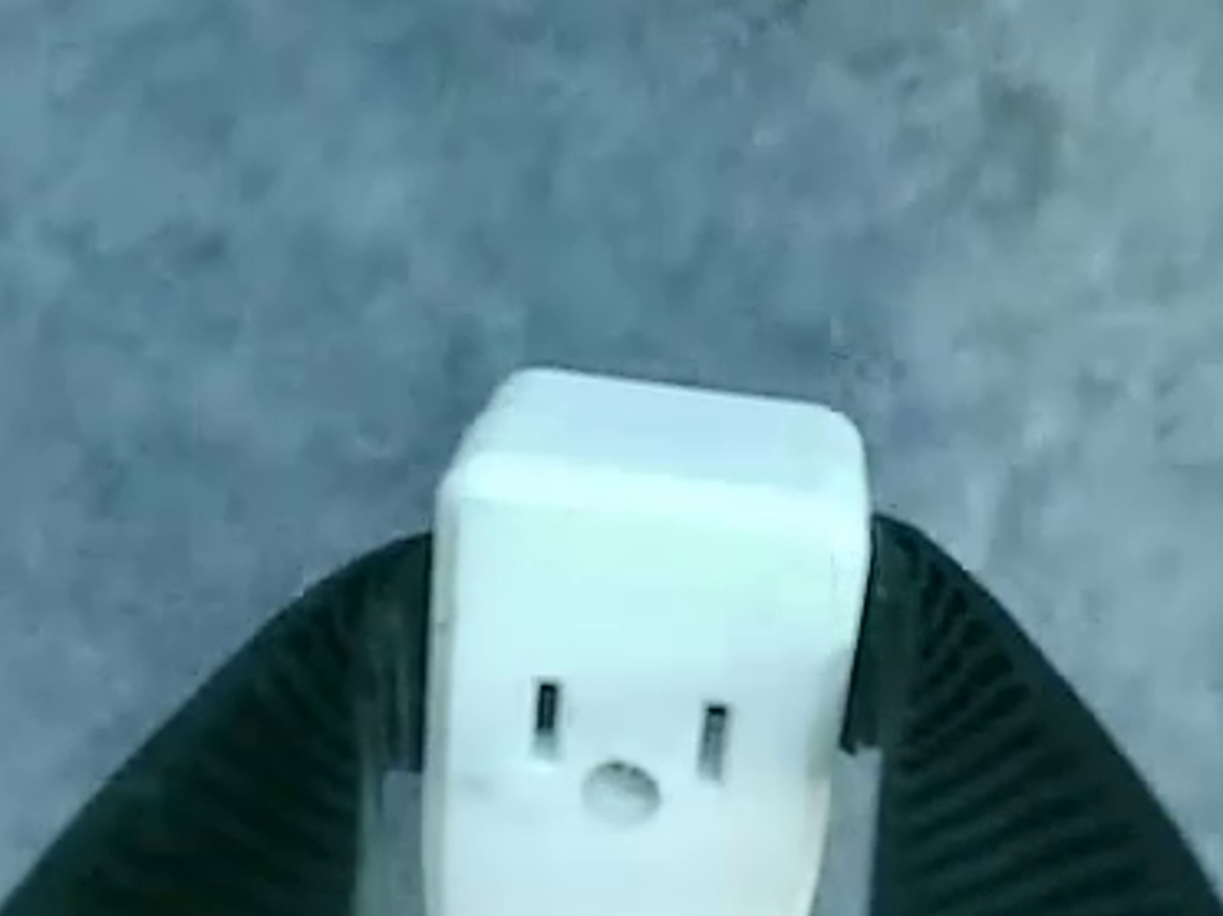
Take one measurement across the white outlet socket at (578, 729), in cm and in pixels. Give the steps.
Actual span: about 3.1 cm
Edges: (426, 709), (828, 762)
Span in the image = sqrt((828 - 426)^2 + (762 - 709)^2) = 405 px
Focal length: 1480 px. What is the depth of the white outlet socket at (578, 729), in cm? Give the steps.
Distance = focal length * actual span / span in the image = 1480 * 3.1 / 405 = 11.3 cm
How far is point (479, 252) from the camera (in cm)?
13.1
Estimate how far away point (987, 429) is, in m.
0.131
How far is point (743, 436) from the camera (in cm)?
11.3
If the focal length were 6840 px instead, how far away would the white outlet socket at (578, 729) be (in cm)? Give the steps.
Distance = focal length * actual span / span in the image = 6840 * 3.1 / 405 = 52.4 cm
